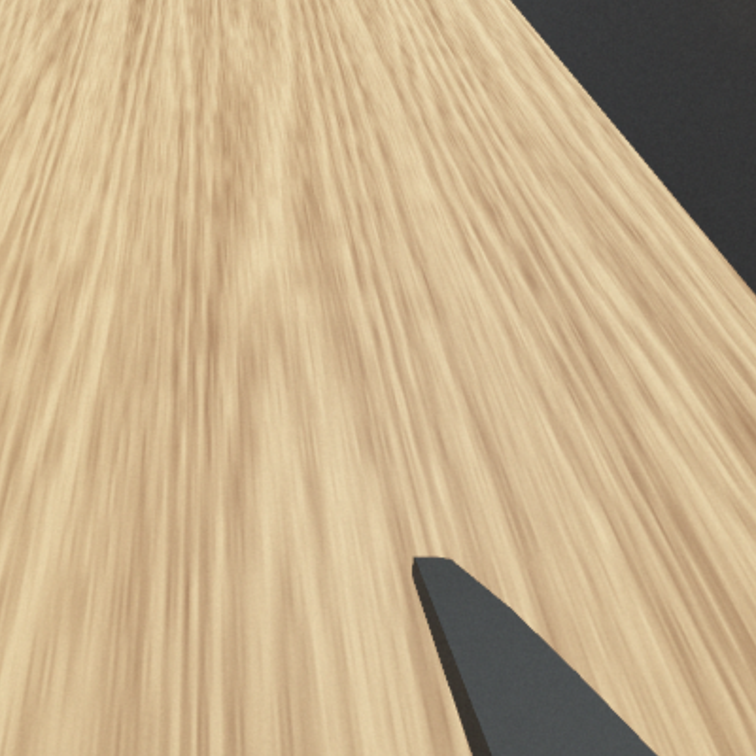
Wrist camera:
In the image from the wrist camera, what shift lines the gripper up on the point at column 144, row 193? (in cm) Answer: left: 5.1 centimetres, up: 5.2 centimetres
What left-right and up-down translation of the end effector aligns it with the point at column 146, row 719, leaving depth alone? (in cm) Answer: left: 2.2 centimetres, down: 7.1 centimetres
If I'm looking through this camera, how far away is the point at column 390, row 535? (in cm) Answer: 21.4 centimetres
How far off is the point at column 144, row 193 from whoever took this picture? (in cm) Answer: 33.3 centimetres
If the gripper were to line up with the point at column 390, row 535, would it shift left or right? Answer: right
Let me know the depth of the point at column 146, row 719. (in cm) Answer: 17.3 centimetres
